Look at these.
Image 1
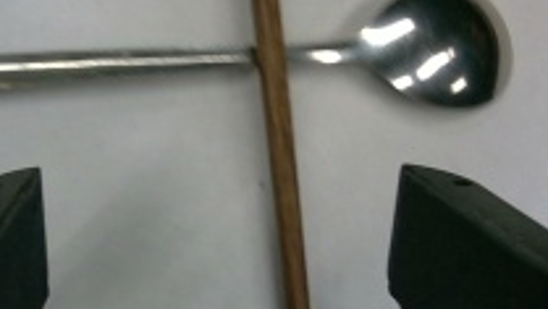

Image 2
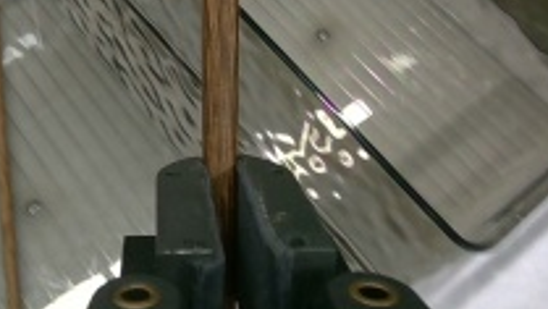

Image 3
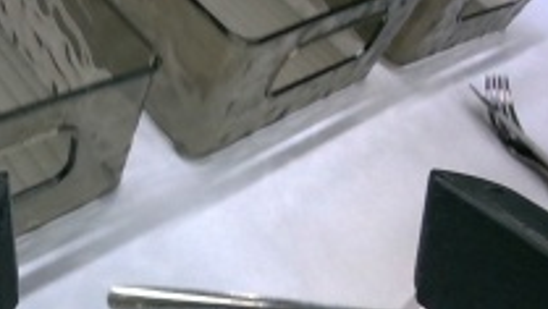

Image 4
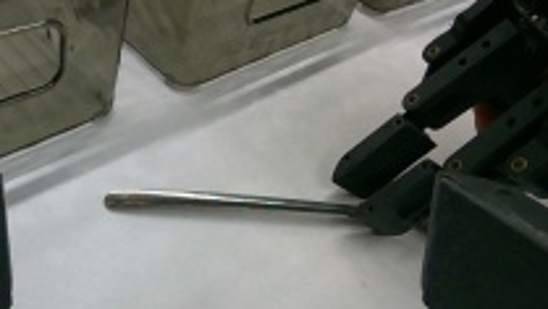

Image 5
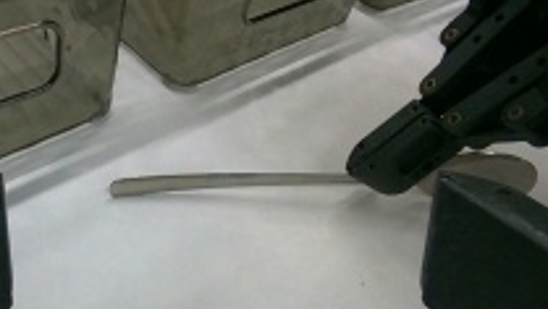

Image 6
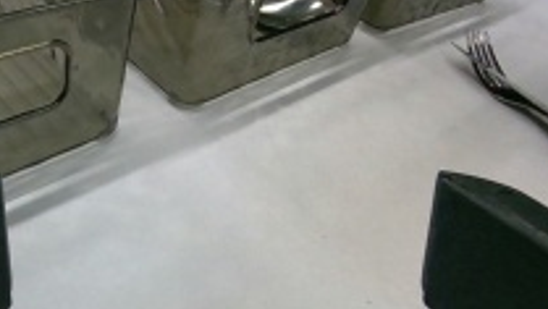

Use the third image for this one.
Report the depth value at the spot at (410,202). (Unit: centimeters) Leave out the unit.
31.3
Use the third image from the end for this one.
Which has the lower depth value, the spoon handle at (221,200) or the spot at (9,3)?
spot at (9,3)
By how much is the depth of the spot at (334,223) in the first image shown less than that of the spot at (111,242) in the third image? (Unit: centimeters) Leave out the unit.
7.1
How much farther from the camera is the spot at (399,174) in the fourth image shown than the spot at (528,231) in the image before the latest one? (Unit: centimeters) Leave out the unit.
17.9
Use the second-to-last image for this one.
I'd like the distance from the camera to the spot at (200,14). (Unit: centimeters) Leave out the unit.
25.5
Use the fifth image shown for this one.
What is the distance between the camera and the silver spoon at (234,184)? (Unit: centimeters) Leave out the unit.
25.1
